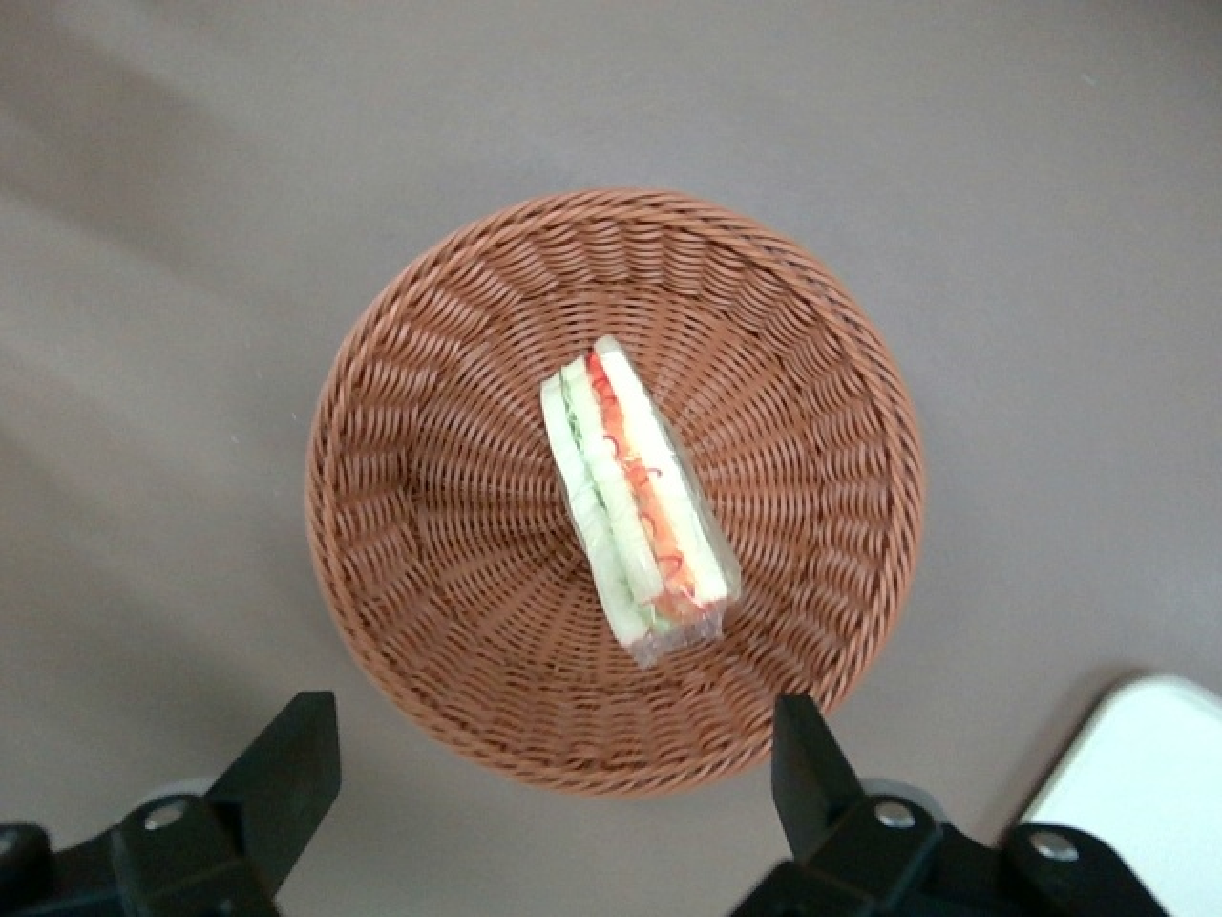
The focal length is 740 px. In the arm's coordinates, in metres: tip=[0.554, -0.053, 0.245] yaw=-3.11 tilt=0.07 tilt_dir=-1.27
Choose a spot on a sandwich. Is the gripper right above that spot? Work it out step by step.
Sandwich: pixel (636, 503)
Going straight down, the gripper lands at: (590, 564)
Error right in the image ≈ 0.019 m
Error up in the image ≈ 0.023 m
Image right, in the arm's axes = (cos(yaw), sin(yaw)) = (cos(-3.11), sin(-3.11)) = (-1.000, -0.032)
Image up, in the arm's axes = (-sin(yaw), cos(yaw)) = (0.032, -1.000)
Move = error right × image right + error up × image up = 0.019 × (-1.000, -0.032) + 0.023 × (0.032, -1.000) = (-0.018, -0.024) m
Target = tip + move = (0.554, -0.053) + (-0.018, -0.024) = (0.536, -0.077) m
Length of the move = √((-0.018)² + (-0.024)²) = 0.030 m
Lined up (within 0.02 m)? 0.030 ≥ 0.02, so no
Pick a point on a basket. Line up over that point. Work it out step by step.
Basket: pixel (422, 574)
Going straight down, the gripper lands at: (590, 564)
Error right in the image ≈ -0.095 m
Error up in the image ≈ -0.026 m
Image right, in the arm's axes = (cos(yaw), sin(yaw)) = (cos(-3.11), sin(-3.11)) = (-1.000, -0.032)
Image up, in the arm's axes = (-sin(yaw), cos(yaw)) = (0.032, -1.000)
Move = error right × image right + error up × image up = -0.095 × (-1.000, -0.032) + (-0.026) × (0.032, -1.000) = (0.094, 0.029) m
Target = tip + move = (0.554, -0.053) + (0.094, 0.029) = (0.648, -0.024) m
Length of the move = √(0.094² + 0.029²) = 0.098 m
Lined up already (within 0.02 m)? 0.098 ≥ 0.02, so no
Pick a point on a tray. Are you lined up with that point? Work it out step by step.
Tray: pixel (1154, 784)
Going straight down, the gripper lands at: (590, 564)
Error right in the image ≈ 0.313 m
Error up in the image ≈ -0.156 m
Image right, in the arm's axes = (cos(yaw), sin(yaw)) = (cos(-3.11), sin(-3.11)) = (-1.000, -0.032)
Image up, in the arm's axes = (-sin(yaw), cos(yaw)) = (0.032, -1.000)
Move = error right × image right + error up × image up = 0.313 × (-1.000, -0.032) + (-0.156) × (0.032, -1.000) = (-0.318, 0.146) m
Target = tip + move = (0.554, -0.053) + (-0.318, 0.146) = (0.236, 0.093) m
Length of the move = √((-0.318)² + 0.146²) = 0.350 m
Lined up (within 0.02 m)? 0.350 ≥ 0.02, so no
